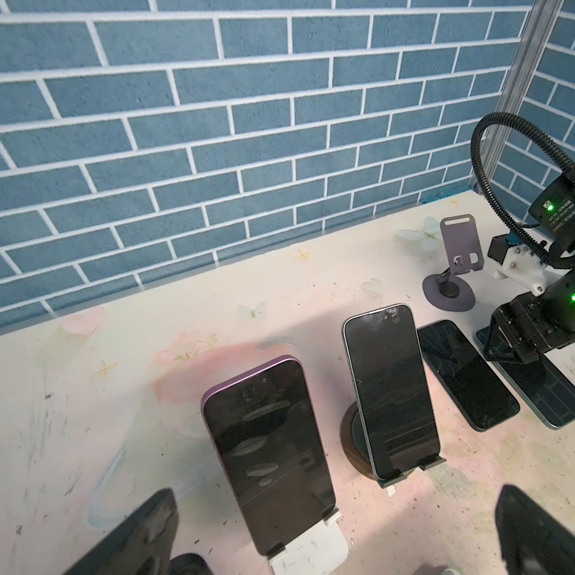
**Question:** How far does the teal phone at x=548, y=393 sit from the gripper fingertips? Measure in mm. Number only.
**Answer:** 415

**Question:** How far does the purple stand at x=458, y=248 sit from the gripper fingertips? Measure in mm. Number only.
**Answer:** 429

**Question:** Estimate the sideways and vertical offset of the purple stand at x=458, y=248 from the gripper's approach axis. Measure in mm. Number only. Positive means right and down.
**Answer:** [177, 51]

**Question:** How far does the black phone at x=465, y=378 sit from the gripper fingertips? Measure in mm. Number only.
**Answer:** 360

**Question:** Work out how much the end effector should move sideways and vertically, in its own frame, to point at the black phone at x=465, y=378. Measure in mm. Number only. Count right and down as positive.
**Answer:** [166, 175]

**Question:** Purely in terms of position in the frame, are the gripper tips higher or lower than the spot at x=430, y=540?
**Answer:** higher

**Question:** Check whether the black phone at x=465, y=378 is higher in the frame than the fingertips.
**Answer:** yes

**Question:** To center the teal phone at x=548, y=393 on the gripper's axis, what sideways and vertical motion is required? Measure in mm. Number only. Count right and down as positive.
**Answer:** [270, 186]

